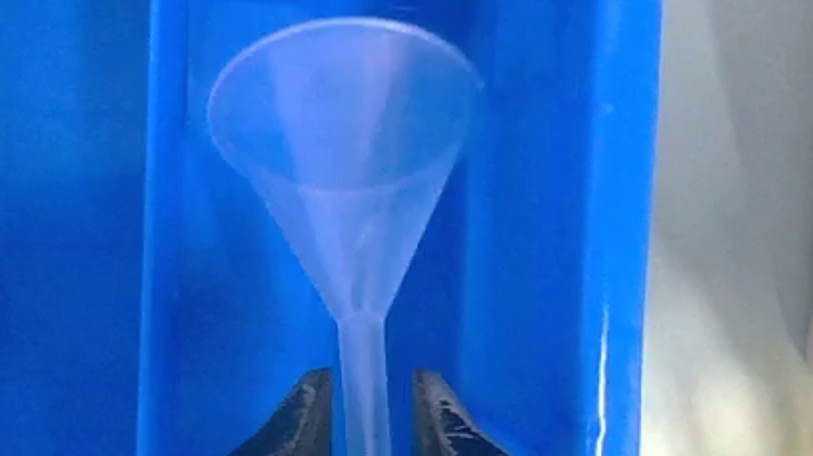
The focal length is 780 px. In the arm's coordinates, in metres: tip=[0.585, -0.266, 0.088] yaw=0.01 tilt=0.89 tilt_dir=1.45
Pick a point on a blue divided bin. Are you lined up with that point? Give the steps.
Blue divided bin: pixel (16, 301)
Spot straight below the gripper: (333, 353)
Error right in the image ≈ -0.080 m
Error up in the image ≈ 0.015 m
Image right, in the arm's axes = (cos(yaw), sin(yaw)) = (cos(0.01), sin(0.01)) = (1.000, 0.010)
Image up, in the arm's axes = (-sin(yaw), cos(yaw)) = (-0.010, 1.000)
Move = error right × image right + error up × image up = -0.080 × (1.000, 0.010) + 0.015 × (-0.010, 1.000) = (-0.080, 0.014) m
Goal = tip + move = (0.585, -0.266) + (-0.080, 0.014) = (0.505, -0.252) m
Distance to move = √((-0.080)² + 0.014²) = 0.081 m
Lined up (within 0.02 m)? 0.081 ≥ 0.02, so no
